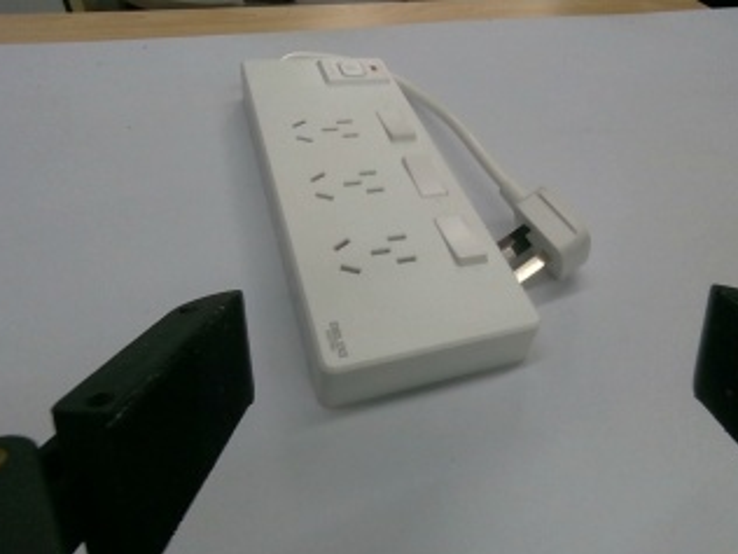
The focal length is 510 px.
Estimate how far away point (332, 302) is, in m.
0.184
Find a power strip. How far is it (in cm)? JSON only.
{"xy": [379, 234], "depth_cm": 21.1}
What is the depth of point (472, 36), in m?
0.427
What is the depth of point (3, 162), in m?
0.242
